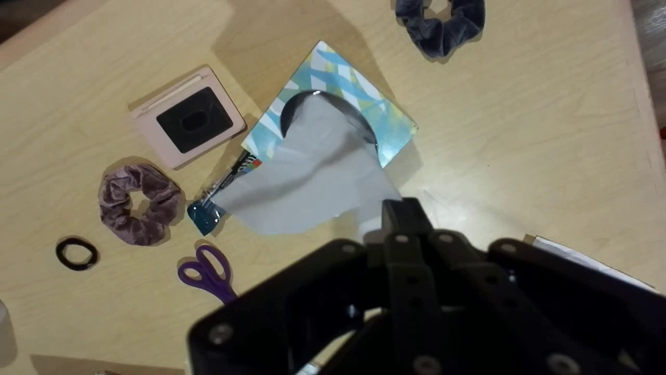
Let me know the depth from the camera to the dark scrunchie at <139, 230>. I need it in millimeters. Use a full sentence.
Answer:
The dark scrunchie at <139, 230> lies at roughly 487 mm from the camera.
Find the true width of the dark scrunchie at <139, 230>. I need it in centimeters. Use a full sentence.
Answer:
The estimated width of the dark scrunchie at <139, 230> is 9.2 cm.
